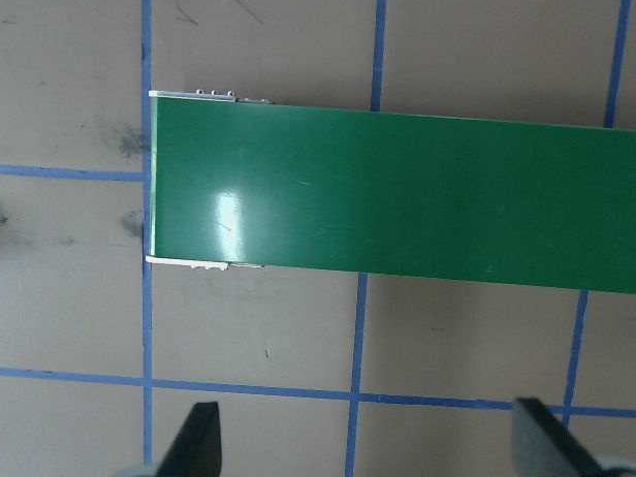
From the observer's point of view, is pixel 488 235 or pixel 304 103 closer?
pixel 488 235

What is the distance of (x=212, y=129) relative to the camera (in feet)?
1.445

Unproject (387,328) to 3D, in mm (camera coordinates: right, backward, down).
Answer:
(78, -534, 101)

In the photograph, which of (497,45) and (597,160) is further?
(497,45)

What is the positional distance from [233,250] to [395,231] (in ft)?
0.505

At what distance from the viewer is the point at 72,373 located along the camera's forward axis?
56.3cm

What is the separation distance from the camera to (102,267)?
1.776 ft

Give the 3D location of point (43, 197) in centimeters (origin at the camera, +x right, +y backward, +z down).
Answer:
(-30.3, -53.3, -4.5)

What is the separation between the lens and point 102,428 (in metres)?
0.572

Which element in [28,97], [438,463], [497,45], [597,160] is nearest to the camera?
[597,160]

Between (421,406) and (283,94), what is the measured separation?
1.245 ft

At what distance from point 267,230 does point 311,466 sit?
30.1 cm

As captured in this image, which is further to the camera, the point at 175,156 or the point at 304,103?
the point at 304,103

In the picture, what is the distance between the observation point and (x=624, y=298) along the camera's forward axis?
1.685 feet

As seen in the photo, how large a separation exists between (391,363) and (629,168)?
0.308m

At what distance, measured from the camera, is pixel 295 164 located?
17.34 inches

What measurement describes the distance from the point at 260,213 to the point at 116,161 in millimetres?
190

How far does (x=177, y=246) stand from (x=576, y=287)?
0.379 m

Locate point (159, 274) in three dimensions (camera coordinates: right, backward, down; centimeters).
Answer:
(-17.7, -53.9, 4.0)

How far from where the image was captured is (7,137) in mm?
525

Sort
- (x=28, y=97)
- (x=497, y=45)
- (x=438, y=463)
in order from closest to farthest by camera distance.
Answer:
(x=497, y=45), (x=28, y=97), (x=438, y=463)

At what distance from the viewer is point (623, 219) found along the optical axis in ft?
1.418

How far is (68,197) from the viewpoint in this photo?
1.743 feet
